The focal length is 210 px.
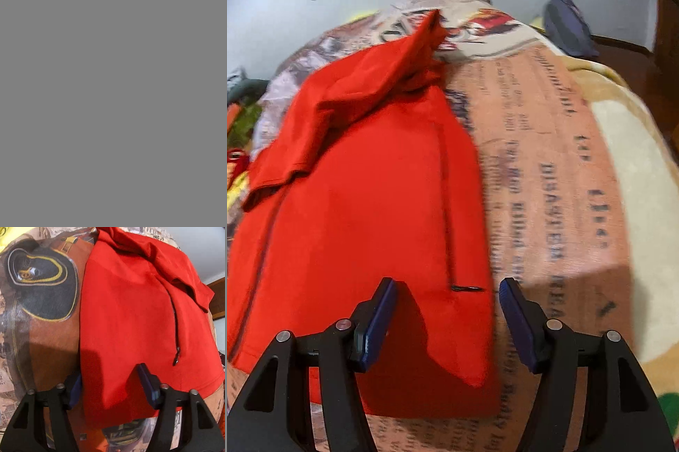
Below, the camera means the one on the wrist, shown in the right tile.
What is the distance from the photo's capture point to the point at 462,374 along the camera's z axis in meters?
0.09

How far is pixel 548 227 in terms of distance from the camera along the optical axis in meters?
0.12

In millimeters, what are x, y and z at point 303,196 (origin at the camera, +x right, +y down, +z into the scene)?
(-134, -27, 155)

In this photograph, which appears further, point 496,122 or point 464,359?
point 496,122

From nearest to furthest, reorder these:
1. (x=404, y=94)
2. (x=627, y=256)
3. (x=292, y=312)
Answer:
(x=627, y=256) → (x=292, y=312) → (x=404, y=94)

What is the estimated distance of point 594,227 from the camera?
10.2 cm

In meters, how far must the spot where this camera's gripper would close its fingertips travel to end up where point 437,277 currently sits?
0.02

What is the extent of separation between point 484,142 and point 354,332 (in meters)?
0.16

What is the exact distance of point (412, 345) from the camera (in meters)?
0.10

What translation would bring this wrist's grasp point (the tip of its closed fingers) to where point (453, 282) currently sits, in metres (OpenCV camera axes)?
(0.004, -0.007, -0.012)

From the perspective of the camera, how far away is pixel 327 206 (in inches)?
5.57

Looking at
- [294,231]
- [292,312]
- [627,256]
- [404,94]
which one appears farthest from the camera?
[404,94]

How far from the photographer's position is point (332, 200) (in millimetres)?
143

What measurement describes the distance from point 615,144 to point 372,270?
182 millimetres

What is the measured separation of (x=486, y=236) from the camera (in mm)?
130

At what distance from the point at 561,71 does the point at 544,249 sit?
178 mm

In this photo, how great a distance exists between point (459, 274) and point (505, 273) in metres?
0.03

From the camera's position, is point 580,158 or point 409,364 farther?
point 580,158

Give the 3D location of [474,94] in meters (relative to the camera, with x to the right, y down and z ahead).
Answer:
(0.023, -0.132, 0.184)

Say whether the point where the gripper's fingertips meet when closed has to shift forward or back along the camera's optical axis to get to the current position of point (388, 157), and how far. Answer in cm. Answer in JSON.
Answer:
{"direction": "forward", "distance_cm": 2.2}

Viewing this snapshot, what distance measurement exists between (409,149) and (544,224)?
0.356 feet

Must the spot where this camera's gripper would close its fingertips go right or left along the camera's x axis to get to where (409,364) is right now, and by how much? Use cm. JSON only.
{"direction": "left", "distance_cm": 1.9}

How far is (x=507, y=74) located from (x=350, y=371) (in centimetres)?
26.2

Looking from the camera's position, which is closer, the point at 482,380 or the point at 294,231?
the point at 482,380

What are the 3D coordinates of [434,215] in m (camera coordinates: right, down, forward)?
(-0.011, -0.007, 0.131)

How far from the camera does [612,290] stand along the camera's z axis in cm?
8.4

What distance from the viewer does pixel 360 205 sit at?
13.8cm
